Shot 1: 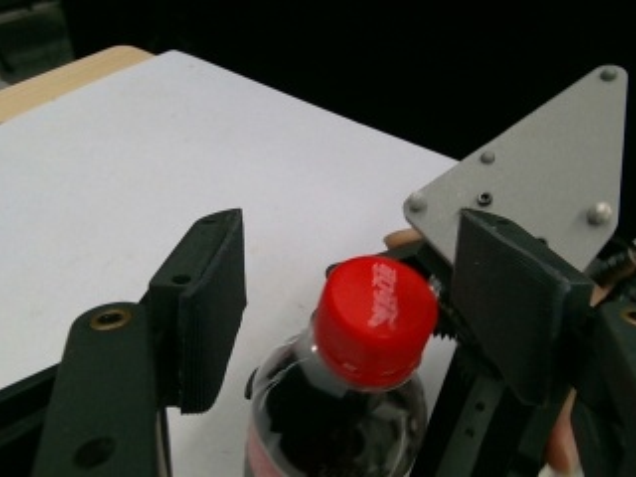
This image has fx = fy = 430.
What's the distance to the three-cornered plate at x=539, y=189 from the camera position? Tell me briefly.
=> Maybe 0.130 metres.
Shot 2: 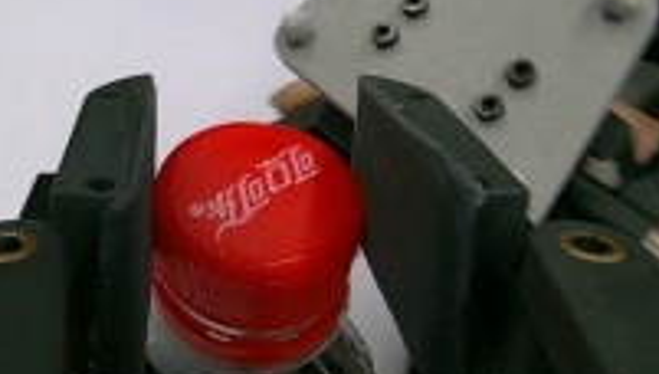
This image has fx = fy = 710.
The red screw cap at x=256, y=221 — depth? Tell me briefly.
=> That's 0.093 metres.
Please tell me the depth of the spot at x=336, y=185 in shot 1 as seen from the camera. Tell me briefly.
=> Close to 0.454 metres.
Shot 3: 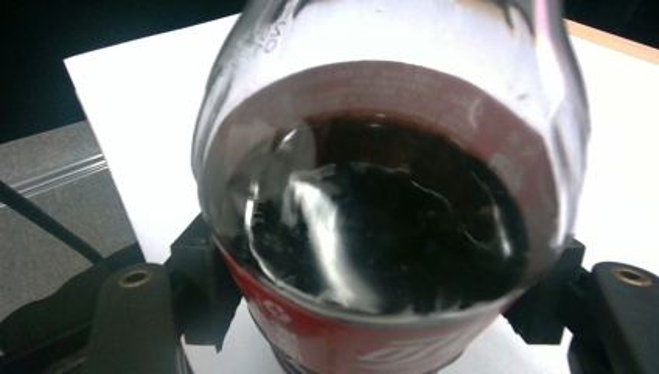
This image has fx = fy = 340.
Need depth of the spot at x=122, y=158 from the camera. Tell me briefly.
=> About 0.278 metres.
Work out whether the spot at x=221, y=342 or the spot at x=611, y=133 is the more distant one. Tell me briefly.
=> Probably the spot at x=611, y=133.
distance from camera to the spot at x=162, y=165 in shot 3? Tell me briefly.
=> Roughly 0.270 metres.
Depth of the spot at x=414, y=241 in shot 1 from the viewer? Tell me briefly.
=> 0.192 metres.
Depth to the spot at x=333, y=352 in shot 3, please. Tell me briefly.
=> Approximately 0.068 metres.
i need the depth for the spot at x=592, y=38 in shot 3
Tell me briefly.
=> 0.402 metres, roughly.
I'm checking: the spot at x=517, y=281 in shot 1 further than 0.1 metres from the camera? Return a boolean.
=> False
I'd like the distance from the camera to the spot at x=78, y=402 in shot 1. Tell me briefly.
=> 0.054 metres or so.
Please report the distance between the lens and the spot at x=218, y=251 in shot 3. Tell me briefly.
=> The spot at x=218, y=251 in shot 3 sits about 0.075 metres away.
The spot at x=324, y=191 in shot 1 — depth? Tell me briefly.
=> 0.447 metres or so.
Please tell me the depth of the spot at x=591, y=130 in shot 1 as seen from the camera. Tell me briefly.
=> 0.132 metres or so.
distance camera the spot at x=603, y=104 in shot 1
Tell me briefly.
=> Close to 0.134 metres.
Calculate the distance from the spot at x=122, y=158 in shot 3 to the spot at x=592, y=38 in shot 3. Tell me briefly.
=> ~0.527 metres
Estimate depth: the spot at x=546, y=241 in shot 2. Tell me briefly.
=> 0.079 metres from the camera.
